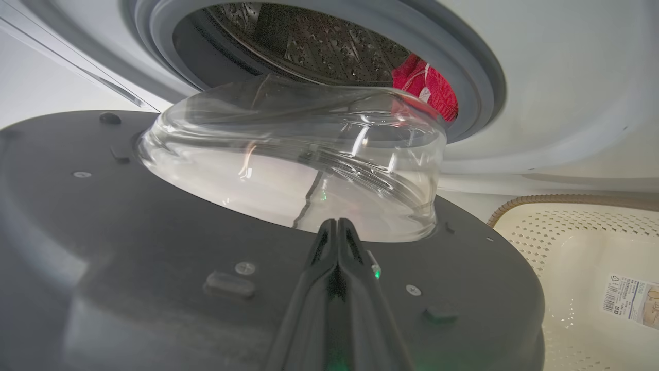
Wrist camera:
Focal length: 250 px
Please determine whether the washing machine at (555,77) is closer to the camera than the surface at (466,153). True or false? True
From the camera, how far is the surface at (604,226) (millimeters)? Leave out the unit. 322
Along the viewing direction, how far away is the surface at (101,31) (millimeters)? Leave out the unit. 201
